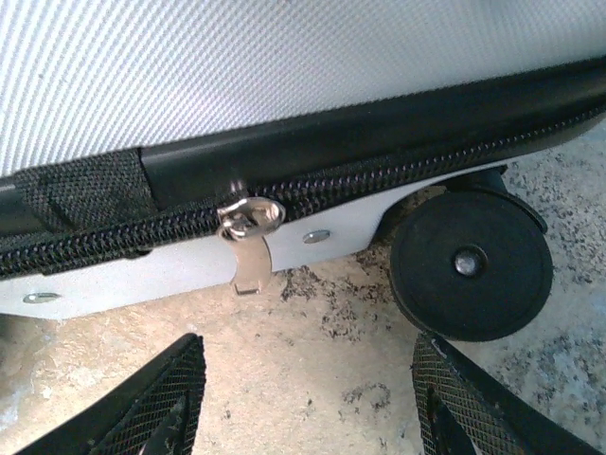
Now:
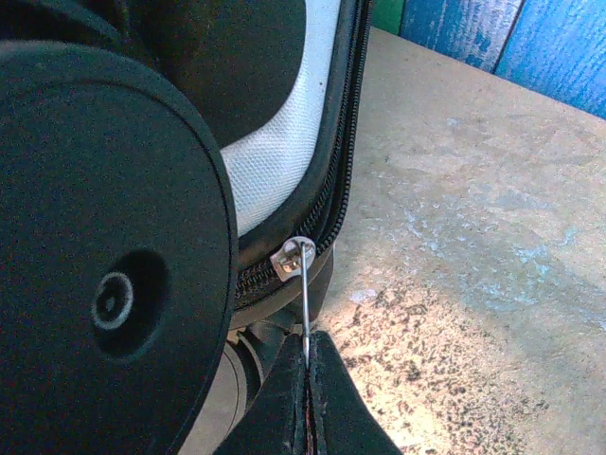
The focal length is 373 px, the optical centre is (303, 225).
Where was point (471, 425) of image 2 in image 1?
[583, 241]
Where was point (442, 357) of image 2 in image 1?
[545, 187]
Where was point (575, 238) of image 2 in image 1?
out of view
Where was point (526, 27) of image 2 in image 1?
out of view
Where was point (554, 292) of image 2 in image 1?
out of view
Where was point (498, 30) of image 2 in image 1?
out of view
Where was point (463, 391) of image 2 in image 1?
[570, 213]
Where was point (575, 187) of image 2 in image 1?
out of view
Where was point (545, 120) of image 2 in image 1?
out of view
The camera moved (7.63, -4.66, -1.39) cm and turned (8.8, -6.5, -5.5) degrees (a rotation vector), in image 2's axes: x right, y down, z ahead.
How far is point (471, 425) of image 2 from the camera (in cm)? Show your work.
In image 1: (583, 241)
Lens distortion: small
With the camera's turn undone = (583, 241) rotated by (-8.8, 6.5, 5.5) degrees = (658, 337)
Disparity in x = 658 - 471 = 187 px
Pixels from centre = 658 - 303 = 355 px
Depth = (focal length × move right - pixels from centre × move ahead) / disparity = (373 × 7.63 - 355 × (-1.39)) / 187 = (2845.99 - (-493.45)) / 187 = 3339.44 / 187 = 17.9 cm
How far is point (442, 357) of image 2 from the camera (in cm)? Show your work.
In image 1: (545, 187)
Lens distortion: small
With the camera's turn undone = (545, 187) rotated by (-8.8, 6.5, 5.5) degrees = (610, 271)
Disparity in x = 610 - 442 = 168 px
Pixels from centre = 610 - 303 = 307 px
Depth = (focal length × move right - pixels from centre × move ahead) / disparity = (373 × 7.63 - 307 × (-1.39)) / 168 = (2845.99 - (-426.73)) / 168 = 3272.72 / 168 = 19.5 cm
